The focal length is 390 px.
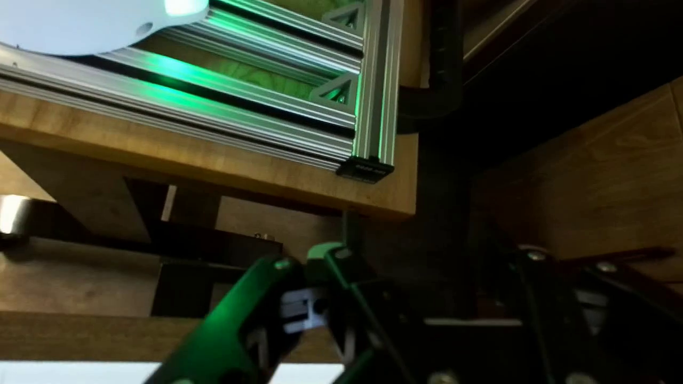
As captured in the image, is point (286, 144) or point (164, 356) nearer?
point (164, 356)

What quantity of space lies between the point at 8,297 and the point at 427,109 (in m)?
0.994

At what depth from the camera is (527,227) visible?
1.112 metres

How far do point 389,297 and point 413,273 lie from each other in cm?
128.5

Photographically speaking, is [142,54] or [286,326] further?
[142,54]

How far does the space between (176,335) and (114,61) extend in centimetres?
20.6

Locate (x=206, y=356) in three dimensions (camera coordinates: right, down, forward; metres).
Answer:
(-0.029, 0.034, 0.082)

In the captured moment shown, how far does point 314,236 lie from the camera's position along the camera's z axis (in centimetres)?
122.7

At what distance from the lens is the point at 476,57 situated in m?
1.029

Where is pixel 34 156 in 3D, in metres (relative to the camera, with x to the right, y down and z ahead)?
(-0.266, -0.032, 0.336)

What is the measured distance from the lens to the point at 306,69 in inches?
13.89

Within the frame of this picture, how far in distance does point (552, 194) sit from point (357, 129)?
0.887m

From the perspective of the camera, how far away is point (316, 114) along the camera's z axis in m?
0.325

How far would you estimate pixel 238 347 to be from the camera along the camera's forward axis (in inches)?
3.32

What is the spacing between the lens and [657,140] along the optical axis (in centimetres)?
78.1

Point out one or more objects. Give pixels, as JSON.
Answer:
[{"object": "white strip", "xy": [80, 372]}]

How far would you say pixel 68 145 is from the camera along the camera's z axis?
0.961 feet
